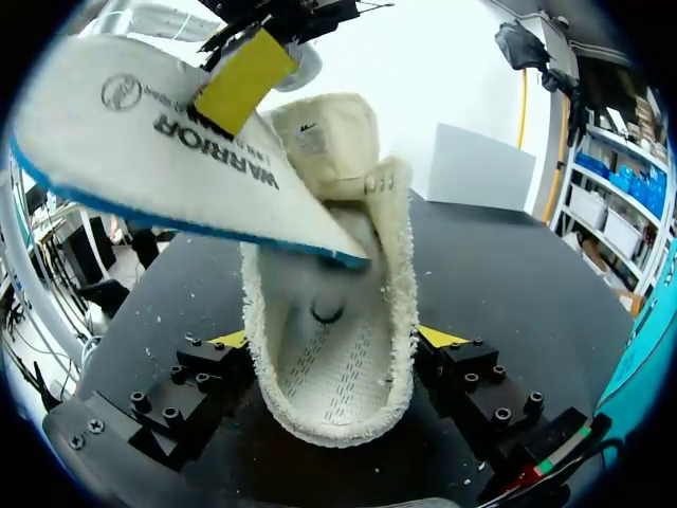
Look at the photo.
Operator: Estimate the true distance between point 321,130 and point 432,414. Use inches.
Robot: 6.8 inches.
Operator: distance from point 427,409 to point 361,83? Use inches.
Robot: 58.3 inches.
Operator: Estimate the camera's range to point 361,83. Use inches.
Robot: 42.3 inches.
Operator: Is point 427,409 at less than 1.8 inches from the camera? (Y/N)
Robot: N.
